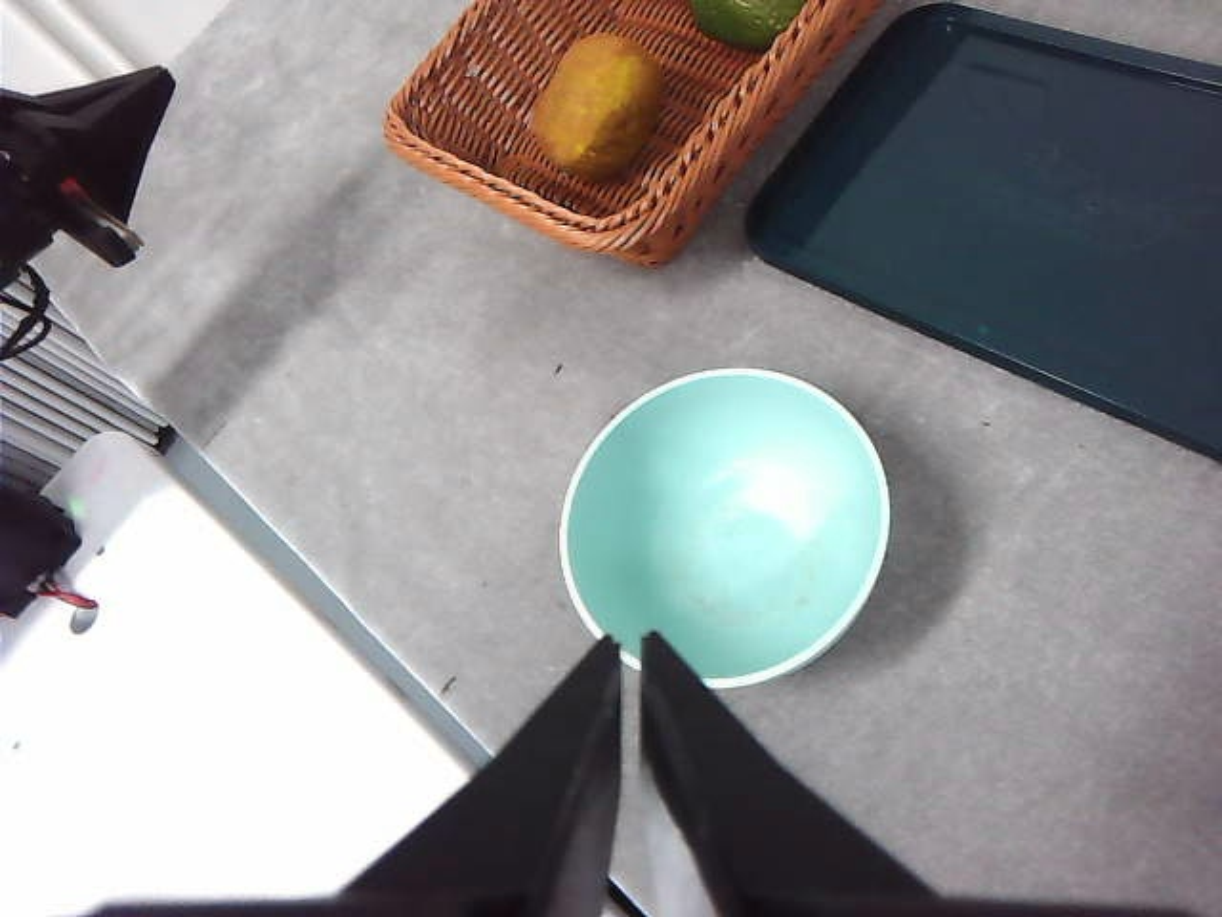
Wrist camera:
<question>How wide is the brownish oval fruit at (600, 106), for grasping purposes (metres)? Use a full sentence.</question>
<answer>The width of the brownish oval fruit at (600, 106) is 0.058 m.</answer>
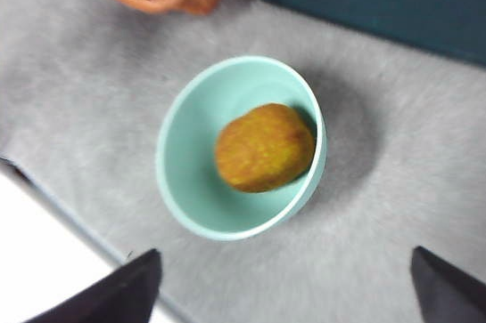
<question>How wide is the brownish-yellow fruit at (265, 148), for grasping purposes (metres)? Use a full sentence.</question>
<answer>The width of the brownish-yellow fruit at (265, 148) is 0.067 m.</answer>
